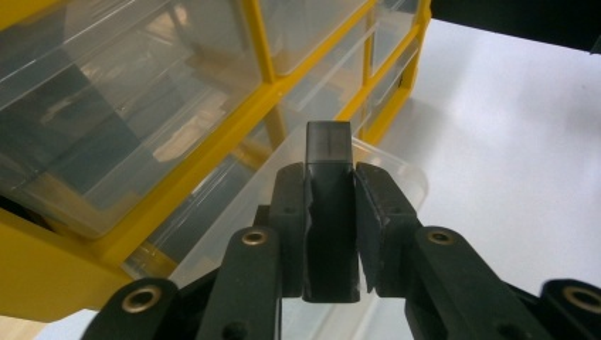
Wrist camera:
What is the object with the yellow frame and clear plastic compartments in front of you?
It looks like a storage unit with clear plastic drawers.
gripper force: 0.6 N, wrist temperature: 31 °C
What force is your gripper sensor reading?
My gripper force sensor is reading 0.6 N.
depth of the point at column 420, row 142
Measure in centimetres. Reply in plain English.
I'd say 40.3 centimetres.
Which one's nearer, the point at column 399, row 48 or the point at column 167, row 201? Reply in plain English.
Should be the point at column 167, row 201.
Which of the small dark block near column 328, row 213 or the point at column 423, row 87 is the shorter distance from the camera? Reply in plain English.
That would be the small dark block near column 328, row 213.
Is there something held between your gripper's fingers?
Yes, there is a dark block between my gripper's fingers.
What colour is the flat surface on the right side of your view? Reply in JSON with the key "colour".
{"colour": "white"}
